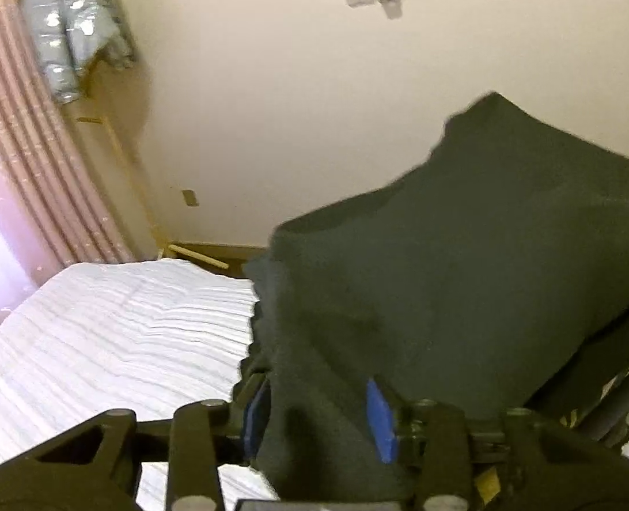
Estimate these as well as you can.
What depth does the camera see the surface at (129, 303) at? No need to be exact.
0.9 meters

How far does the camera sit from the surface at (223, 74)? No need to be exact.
1.6 meters

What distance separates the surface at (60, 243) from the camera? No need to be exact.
1.7 meters

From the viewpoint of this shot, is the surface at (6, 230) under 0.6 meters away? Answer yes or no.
no

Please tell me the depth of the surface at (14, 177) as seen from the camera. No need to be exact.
1.5 meters

